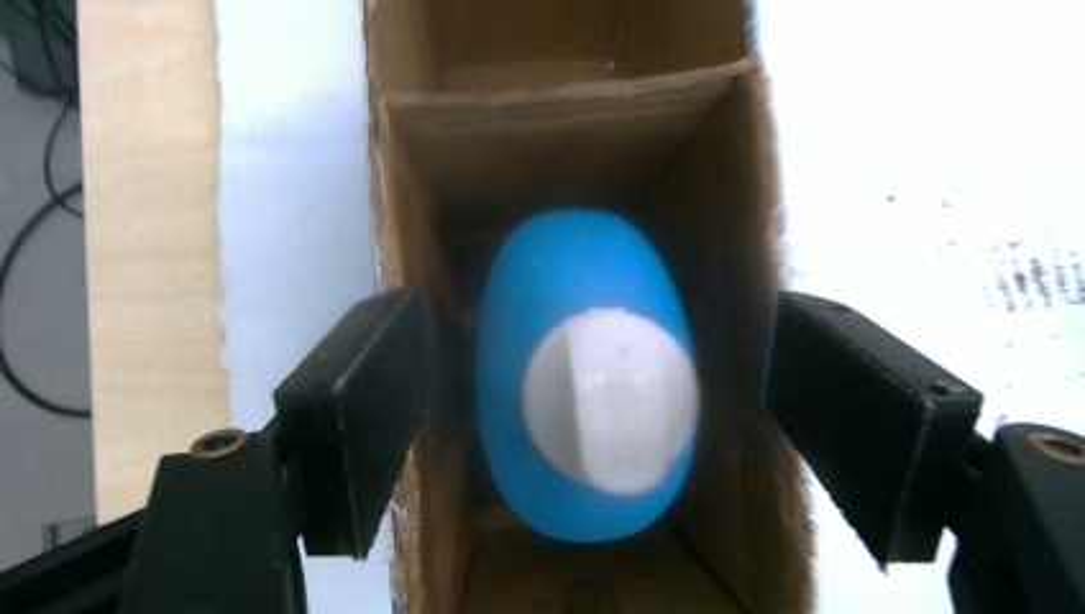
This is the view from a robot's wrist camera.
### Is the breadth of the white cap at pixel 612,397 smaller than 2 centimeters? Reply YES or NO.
NO

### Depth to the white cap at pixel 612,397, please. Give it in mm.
95 millimeters

